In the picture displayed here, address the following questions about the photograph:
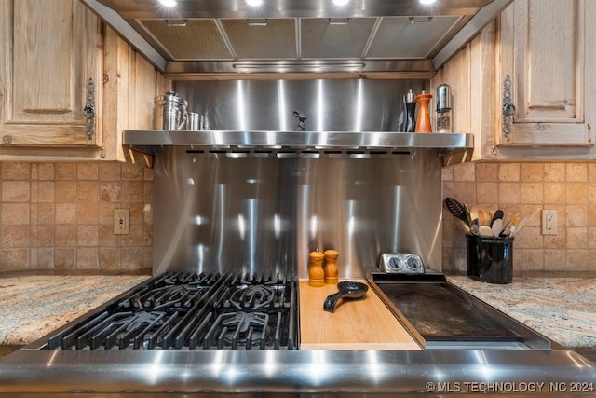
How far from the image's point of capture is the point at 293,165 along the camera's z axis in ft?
4.22

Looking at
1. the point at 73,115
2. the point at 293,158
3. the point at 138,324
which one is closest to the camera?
the point at 138,324

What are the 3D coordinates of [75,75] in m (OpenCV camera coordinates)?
(-0.73, -0.41, 0.98)

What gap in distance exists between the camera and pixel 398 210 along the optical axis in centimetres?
129

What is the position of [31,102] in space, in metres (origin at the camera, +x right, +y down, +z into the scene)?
(-0.87, -0.31, 0.97)

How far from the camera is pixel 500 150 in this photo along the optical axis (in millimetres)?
978

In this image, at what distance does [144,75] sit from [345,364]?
3.96 ft

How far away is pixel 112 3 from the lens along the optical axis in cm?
86

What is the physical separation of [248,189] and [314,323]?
66 cm

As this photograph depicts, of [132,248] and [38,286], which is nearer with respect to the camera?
[38,286]

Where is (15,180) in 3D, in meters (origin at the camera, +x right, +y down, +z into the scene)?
(-1.24, -0.08, 1.31)

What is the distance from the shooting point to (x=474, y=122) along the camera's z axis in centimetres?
100

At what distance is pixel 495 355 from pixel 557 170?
3.51 feet

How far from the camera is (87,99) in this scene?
3.18 ft

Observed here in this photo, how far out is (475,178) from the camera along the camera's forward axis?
1331 mm

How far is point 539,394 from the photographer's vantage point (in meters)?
0.64

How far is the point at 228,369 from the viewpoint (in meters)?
0.64

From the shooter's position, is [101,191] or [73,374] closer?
[73,374]

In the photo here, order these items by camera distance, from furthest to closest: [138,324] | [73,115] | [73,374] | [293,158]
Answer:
[293,158] > [73,115] > [138,324] > [73,374]

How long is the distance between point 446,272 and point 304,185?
0.74 meters

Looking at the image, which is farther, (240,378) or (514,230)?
(514,230)

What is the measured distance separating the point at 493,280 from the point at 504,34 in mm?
857

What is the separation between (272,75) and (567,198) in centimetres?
142
